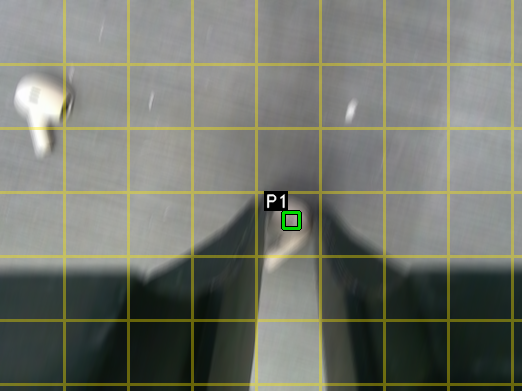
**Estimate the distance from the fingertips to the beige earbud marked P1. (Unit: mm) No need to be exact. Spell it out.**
Five millimetres

